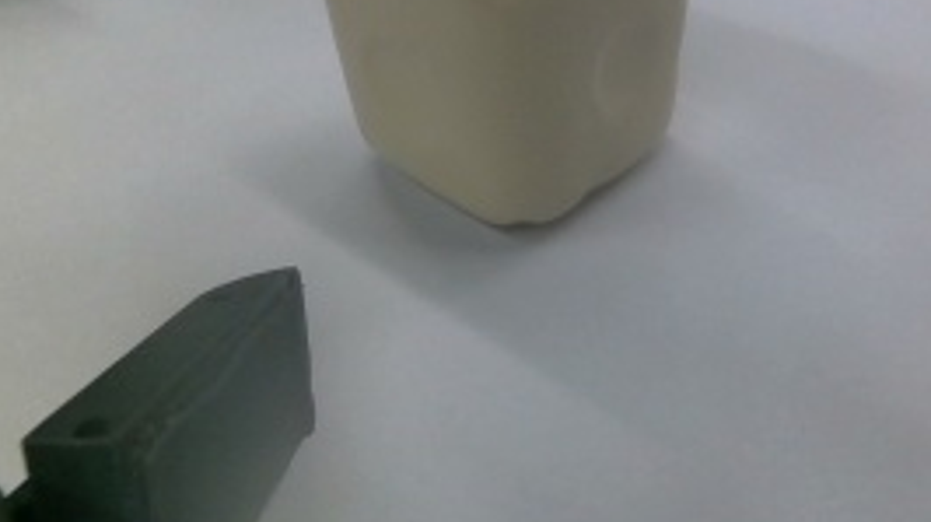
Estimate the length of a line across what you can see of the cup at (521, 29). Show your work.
Physical size ≈ 9.4 cm
Edge pixels: (334, 29), (680, 29)
Size in pixels = 680 - 334 = 346 px
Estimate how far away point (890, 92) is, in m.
0.272
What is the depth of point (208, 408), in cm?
7.0
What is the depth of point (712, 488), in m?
0.161
